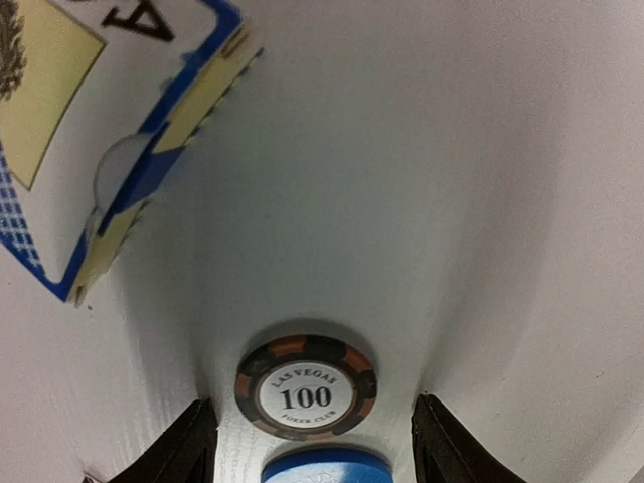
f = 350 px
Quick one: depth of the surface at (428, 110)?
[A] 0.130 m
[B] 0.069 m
B
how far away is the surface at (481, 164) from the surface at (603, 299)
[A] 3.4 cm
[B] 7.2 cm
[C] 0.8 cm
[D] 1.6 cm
B
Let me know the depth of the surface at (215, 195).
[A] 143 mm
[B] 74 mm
B
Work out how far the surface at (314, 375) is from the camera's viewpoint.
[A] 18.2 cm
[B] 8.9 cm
B
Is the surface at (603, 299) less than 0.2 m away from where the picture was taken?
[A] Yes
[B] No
A
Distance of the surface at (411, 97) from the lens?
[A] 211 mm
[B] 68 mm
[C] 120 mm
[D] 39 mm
B
